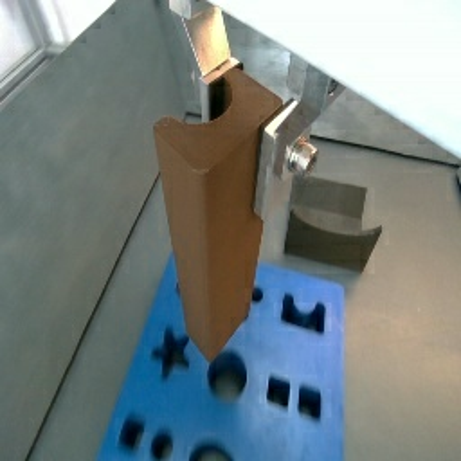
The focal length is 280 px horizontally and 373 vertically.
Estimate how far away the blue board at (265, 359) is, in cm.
31.1
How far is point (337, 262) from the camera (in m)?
0.422
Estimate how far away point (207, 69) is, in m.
0.129
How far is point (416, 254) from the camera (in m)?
0.434
